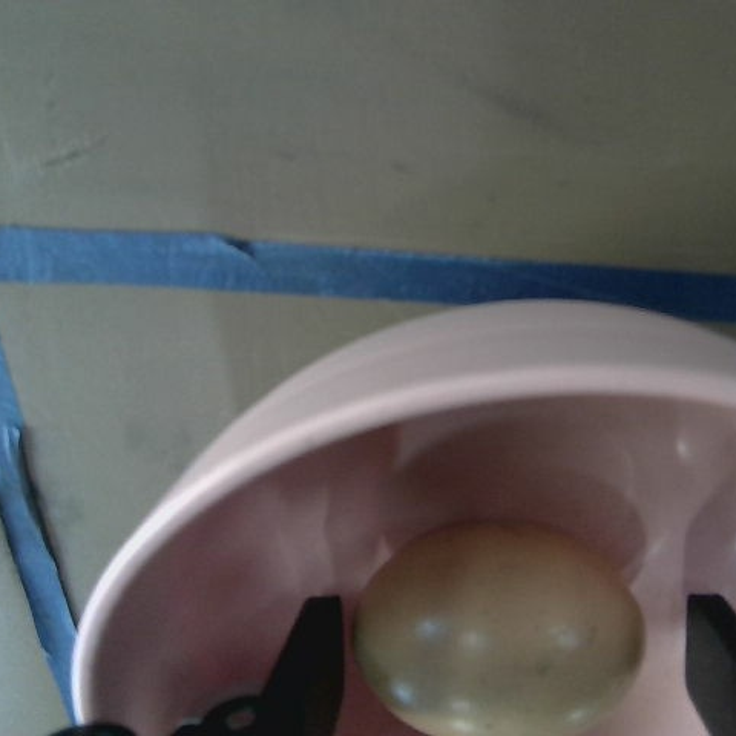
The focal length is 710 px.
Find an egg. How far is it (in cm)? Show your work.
Location: (499, 644)
Edge pixels: (354, 630), (644, 630)
Size in the image = 644 - 354 = 290 px
True size: about 5.6 cm
Depth = focal length * true size / size in the image = 710 * 5.6 / 290 = 13.7 cm
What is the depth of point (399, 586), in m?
0.135
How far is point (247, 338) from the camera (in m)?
0.129
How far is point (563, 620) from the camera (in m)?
0.129
